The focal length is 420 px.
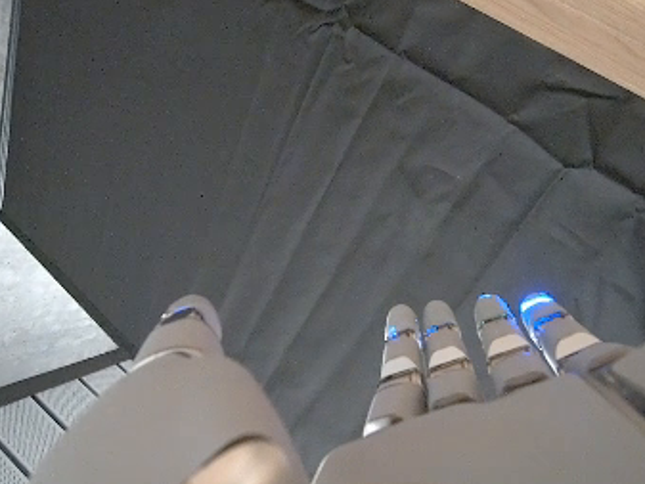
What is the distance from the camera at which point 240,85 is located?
796 millimetres

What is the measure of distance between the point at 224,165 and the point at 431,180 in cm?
39.2

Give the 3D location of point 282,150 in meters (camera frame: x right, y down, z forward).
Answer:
(-0.069, -0.144, 0.771)

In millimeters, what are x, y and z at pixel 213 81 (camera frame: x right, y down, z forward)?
(-197, -264, 821)

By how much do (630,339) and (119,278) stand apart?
3.228 feet

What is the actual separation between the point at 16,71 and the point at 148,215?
494 mm

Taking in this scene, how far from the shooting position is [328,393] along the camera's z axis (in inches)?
29.77

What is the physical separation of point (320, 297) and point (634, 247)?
474mm

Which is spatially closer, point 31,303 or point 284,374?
point 284,374

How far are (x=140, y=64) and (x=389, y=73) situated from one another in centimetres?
51.5

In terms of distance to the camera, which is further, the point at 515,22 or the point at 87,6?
the point at 87,6

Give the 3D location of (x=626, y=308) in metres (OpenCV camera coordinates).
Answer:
(0.415, 0.085, 0.557)

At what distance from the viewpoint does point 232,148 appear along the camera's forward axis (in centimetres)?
81.6

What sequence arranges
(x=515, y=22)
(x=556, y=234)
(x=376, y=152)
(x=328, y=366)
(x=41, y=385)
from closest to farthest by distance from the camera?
(x=515, y=22) → (x=556, y=234) → (x=376, y=152) → (x=328, y=366) → (x=41, y=385)

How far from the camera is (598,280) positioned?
57.1 cm

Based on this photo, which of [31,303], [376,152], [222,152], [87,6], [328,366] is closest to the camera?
[376,152]

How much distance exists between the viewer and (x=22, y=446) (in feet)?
4.574

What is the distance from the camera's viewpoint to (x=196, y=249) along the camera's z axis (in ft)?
2.871

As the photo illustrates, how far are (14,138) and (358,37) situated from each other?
0.923m

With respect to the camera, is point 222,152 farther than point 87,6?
No

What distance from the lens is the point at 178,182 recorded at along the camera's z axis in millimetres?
882

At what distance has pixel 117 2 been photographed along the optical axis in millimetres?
899

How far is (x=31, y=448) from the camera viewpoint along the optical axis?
4.603 feet
